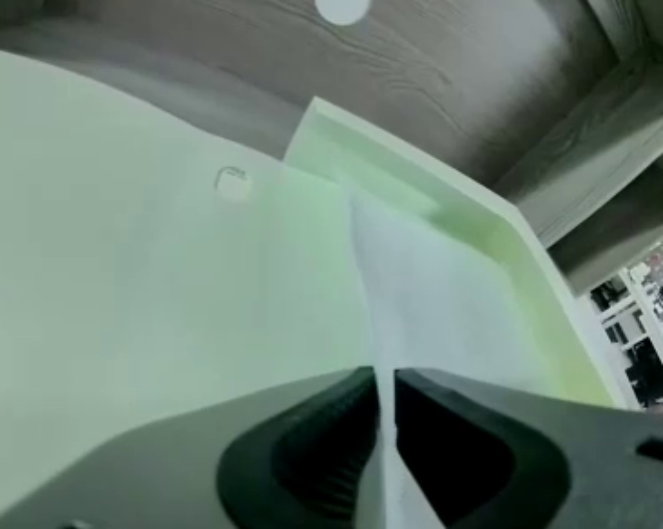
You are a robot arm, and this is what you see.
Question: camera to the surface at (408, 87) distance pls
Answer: 24.4 centimetres

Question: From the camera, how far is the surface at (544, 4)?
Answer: 14.5 centimetres

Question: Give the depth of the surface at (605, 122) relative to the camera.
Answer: 18.7 centimetres

